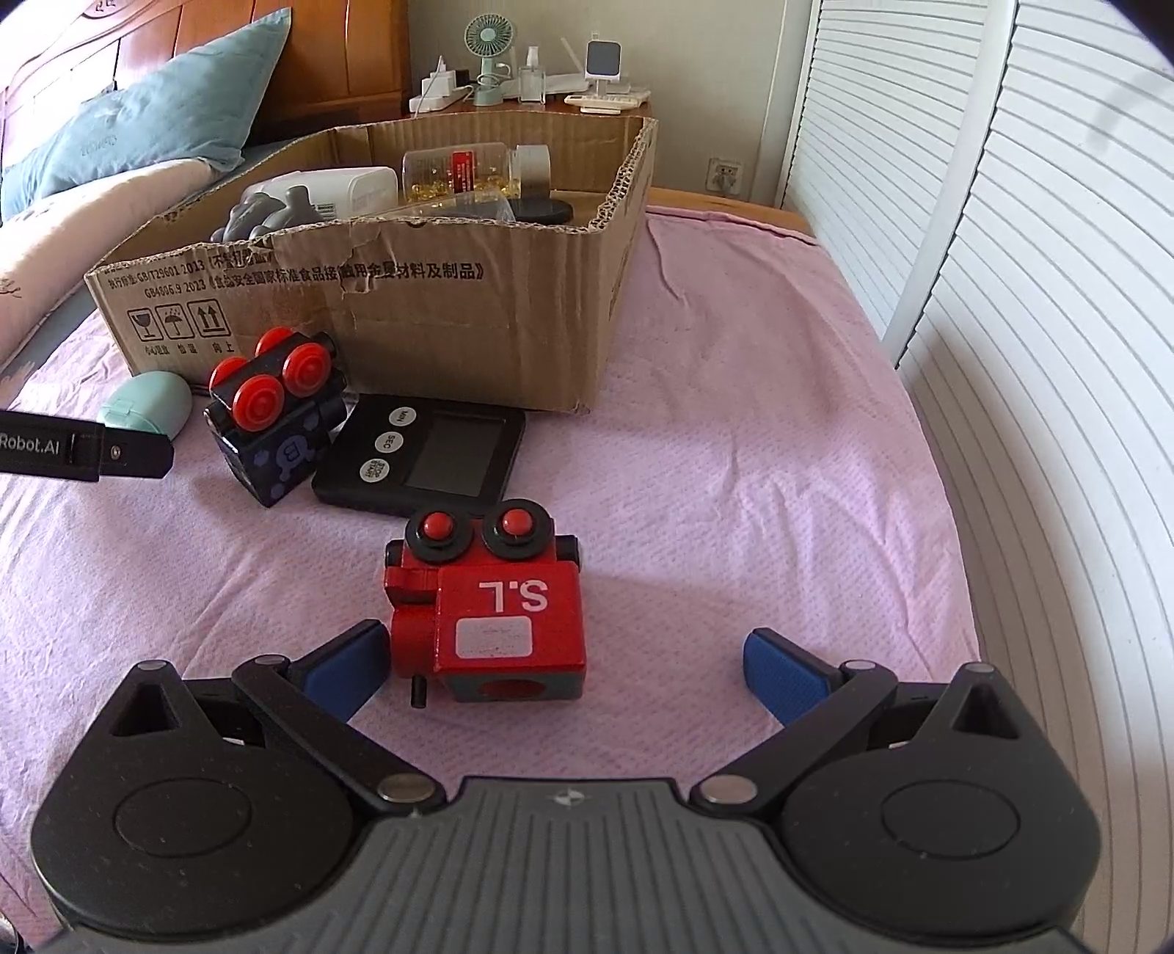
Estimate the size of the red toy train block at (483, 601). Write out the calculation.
Physical size ≈ 4.8 cm
Opposite edges: (479, 519), (489, 701)
Size in pixels = √((489 − 479)² + (701 − 519)²) = 182 px
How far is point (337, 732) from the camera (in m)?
0.067
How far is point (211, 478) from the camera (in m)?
0.188
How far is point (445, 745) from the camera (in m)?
0.132
